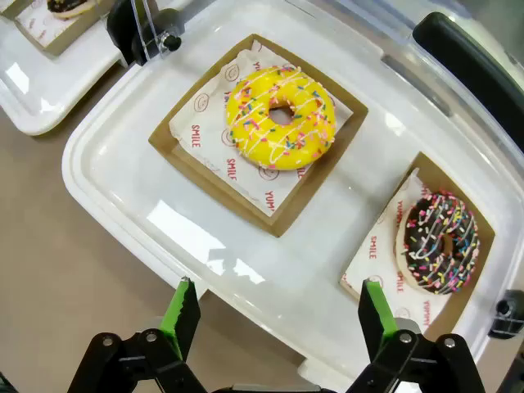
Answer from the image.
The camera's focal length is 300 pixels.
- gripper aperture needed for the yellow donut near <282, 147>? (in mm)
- 89 mm
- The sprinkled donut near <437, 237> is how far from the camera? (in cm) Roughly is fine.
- 22 cm
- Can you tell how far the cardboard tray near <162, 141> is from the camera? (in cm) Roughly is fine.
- 23 cm
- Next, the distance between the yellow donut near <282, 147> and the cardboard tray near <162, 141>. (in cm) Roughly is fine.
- 10 cm
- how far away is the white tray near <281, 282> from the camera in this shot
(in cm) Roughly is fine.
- 24 cm
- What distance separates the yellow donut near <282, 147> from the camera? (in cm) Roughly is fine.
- 23 cm
